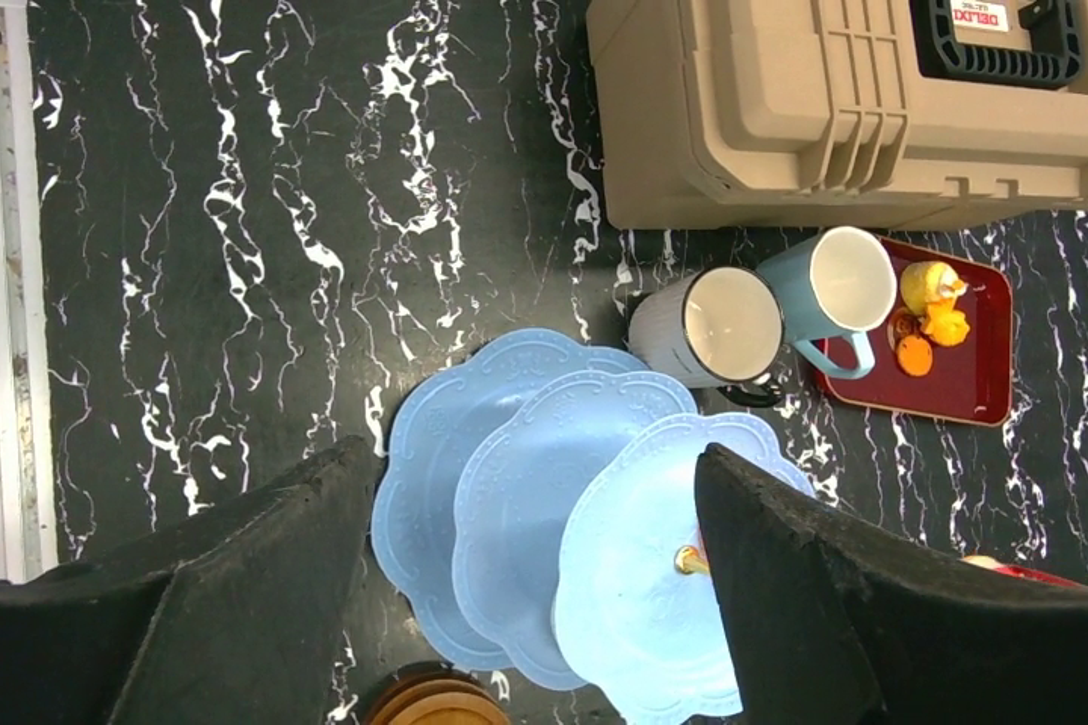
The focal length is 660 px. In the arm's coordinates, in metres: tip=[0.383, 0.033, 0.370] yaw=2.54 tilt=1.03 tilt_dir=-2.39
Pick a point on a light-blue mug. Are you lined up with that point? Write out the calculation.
Light-blue mug: at (846, 289)
Going straight down, the gripper lands at: (373, 447)
Gap right in the picture ≈ 0.337 m
Gap up in the picture ≈ 0.120 m
Picture right, in the arm's axes = (cos(yaw), sin(yaw)) = (cos(2.54), sin(2.54)) = (-0.824, 0.566)
Picture up, in the arm's axes = (-sin(yaw), cos(yaw)) = (-0.566, -0.824)
Move = gap right × picture right + gap up × picture up = 0.337 × (-0.824, 0.566) + 0.120 × (-0.566, -0.824) = (-0.346, 0.092) m
Target = tip + move = (0.383, 0.033) + (-0.346, 0.092) = (0.037, 0.125) m
Distance to move = √((-0.346)² + 0.092²) = 0.358 m
Lined up (within 0.02 m)? 0.358 ≥ 0.02, so no
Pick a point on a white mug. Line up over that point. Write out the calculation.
White mug: at (730, 323)
Going straight down, the gripper lands at: (373, 447)
Gap right in the picture ≈ 0.244 m
Gap up in the picture ≈ 0.090 m
Picture right, in the arm's axes = (cos(yaw), sin(yaw)) = (cos(2.54), sin(2.54)) = (-0.824, 0.566)
Picture up, in the arm's axes = (-sin(yaw), cos(yaw)) = (-0.566, -0.824)
Move = gap right × picture right + gap up × picture up = 0.244 × (-0.824, 0.566) + 0.090 × (-0.566, -0.824) = (-0.252, 0.064) m
Target = tip + move = (0.383, 0.033) + (-0.252, 0.064) = (0.131, 0.097) m
Distance to move = √((-0.252)² + 0.064²) = 0.260 m
Lined up already (within 0.02 m)? 0.260 ≥ 0.02, so no
